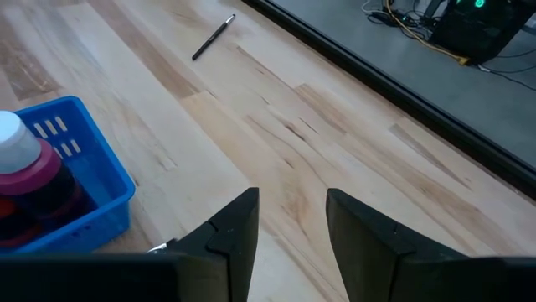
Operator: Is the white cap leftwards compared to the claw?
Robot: Yes.
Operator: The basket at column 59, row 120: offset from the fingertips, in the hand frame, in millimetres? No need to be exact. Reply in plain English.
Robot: Looks like 182 millimetres to the left, 3 millimetres up and 119 millimetres forward.
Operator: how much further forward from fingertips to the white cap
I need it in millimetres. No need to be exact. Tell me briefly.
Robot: 36 millimetres in the pointing direction.
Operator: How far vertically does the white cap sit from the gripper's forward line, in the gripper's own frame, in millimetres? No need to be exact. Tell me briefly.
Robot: Moving 12 millimetres up aligns it.
